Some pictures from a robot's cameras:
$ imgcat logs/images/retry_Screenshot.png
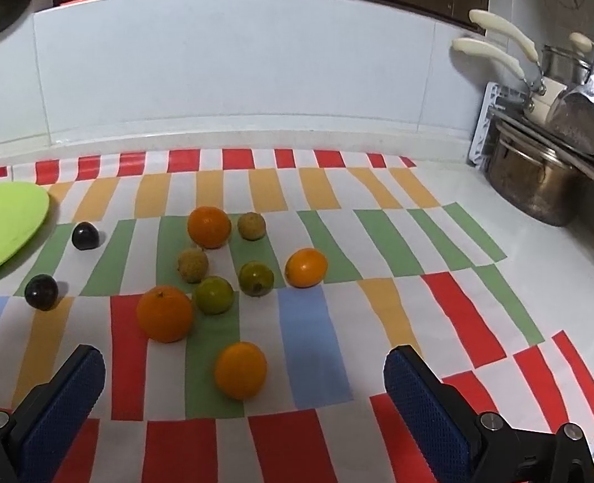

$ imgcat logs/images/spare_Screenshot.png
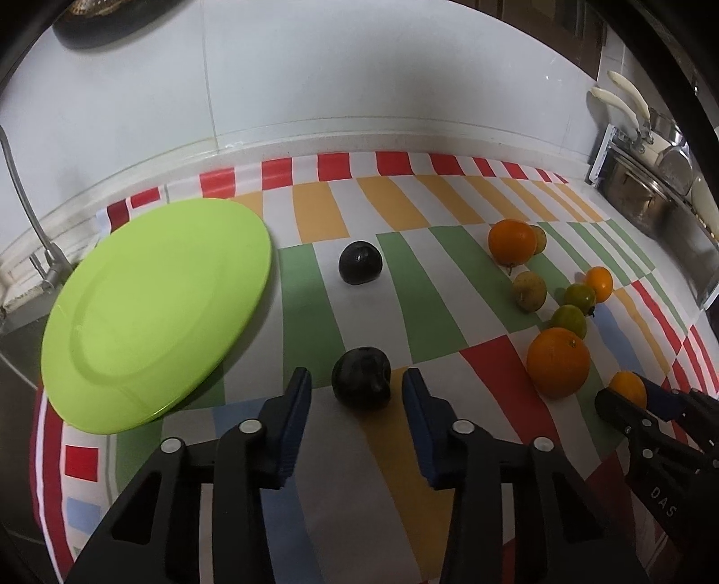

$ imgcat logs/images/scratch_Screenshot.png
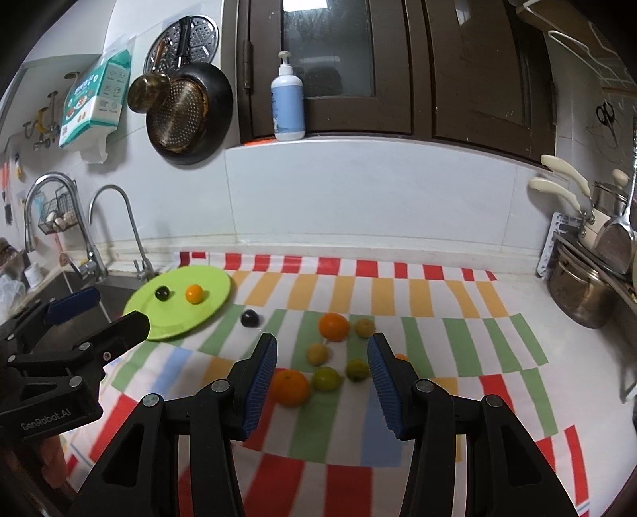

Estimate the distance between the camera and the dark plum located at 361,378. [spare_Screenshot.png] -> 11.5 cm
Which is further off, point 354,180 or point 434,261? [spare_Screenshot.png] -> point 354,180
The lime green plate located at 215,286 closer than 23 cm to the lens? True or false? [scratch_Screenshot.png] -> false
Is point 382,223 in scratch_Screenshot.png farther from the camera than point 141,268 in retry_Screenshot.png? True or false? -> true
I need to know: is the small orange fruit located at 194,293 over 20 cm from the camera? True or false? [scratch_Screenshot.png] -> true
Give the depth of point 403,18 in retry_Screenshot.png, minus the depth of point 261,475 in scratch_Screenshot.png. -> 25.7 cm
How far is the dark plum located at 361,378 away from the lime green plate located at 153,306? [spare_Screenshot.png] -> 15.6 cm
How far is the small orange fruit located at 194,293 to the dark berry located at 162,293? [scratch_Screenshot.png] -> 8.2 cm
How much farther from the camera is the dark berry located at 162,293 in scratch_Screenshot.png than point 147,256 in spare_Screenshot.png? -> 19.8 cm
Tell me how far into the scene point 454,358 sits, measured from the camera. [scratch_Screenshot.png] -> 27.7 cm
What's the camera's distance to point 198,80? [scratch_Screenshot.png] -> 29.9 cm
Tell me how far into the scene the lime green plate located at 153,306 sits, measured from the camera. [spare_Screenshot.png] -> 15.8 cm
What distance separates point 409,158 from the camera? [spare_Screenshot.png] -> 30.9 cm
